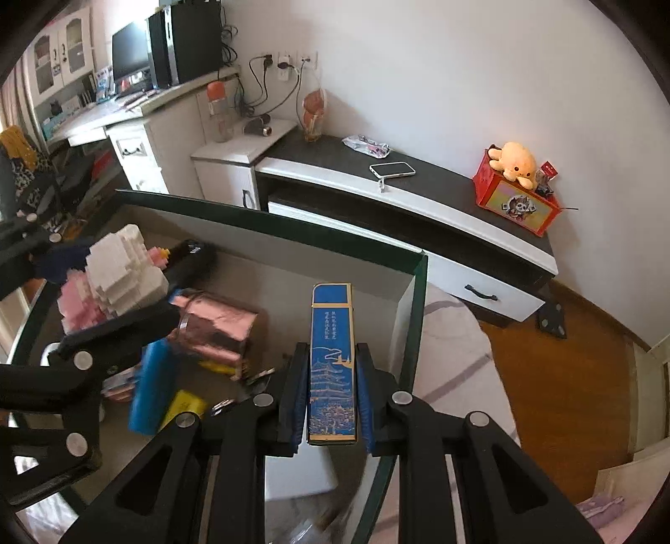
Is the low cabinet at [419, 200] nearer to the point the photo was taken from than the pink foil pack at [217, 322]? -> no
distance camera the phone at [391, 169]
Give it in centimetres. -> Estimated at 83.9 cm.
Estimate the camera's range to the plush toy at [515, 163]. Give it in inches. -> The camera is 24.3 in from the plush toy at [515, 163].
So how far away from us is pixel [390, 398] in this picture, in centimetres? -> It's roughly 7.9 cm from the lens.
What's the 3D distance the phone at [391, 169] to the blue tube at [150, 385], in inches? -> Best guess: 36.4 in.
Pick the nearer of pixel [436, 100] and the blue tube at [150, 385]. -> It's the blue tube at [150, 385].
